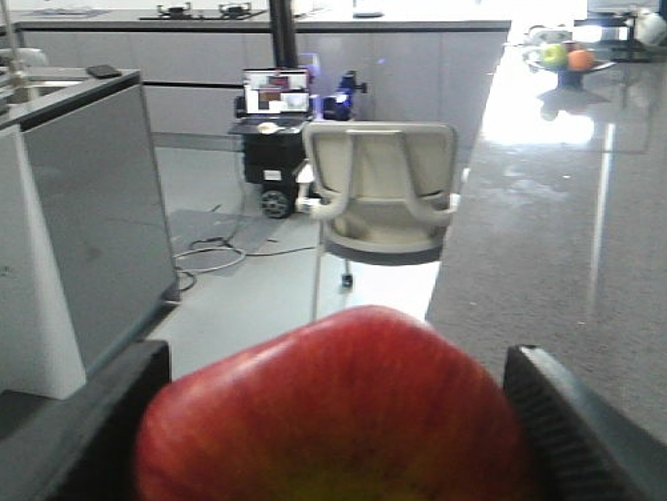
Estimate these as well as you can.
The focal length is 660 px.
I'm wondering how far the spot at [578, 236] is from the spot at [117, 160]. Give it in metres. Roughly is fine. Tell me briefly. It comes to 1.6 m.
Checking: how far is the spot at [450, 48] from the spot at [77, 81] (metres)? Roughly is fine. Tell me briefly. Approximately 2.3 m.
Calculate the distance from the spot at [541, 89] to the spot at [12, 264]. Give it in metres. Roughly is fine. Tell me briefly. Somewhere around 1.7 m.
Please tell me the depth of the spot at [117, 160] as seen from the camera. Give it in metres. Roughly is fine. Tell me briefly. Looks like 2.2 m.
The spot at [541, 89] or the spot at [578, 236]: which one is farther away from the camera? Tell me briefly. The spot at [541, 89], by depth.
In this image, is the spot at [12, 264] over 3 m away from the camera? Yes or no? No
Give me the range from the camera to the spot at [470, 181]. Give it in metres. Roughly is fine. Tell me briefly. Depth: 1.4 m.
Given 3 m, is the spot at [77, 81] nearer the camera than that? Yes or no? Yes
